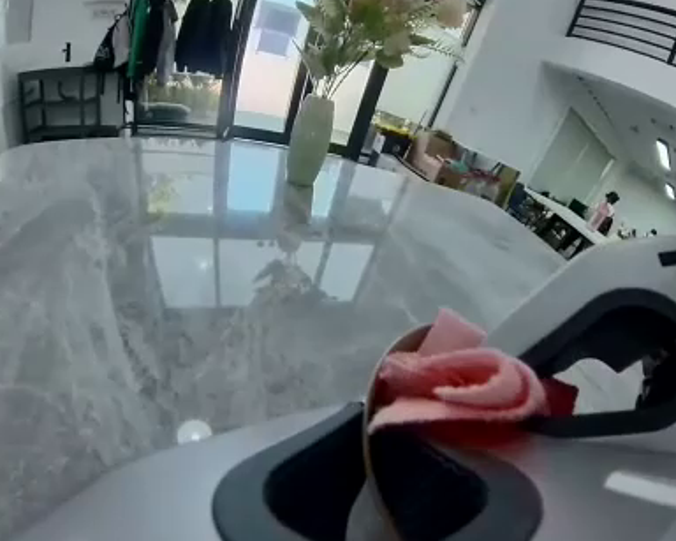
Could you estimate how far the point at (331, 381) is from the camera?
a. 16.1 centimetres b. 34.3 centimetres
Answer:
a
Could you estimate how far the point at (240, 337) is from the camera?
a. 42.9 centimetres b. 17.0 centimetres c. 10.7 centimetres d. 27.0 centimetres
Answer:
b
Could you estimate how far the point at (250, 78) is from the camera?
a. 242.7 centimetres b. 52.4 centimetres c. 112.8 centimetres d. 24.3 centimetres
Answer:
a
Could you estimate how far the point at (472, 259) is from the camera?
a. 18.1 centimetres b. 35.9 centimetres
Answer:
b
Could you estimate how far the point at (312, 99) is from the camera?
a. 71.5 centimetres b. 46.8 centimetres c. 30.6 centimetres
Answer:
c
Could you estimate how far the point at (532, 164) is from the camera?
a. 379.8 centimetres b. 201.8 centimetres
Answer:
a
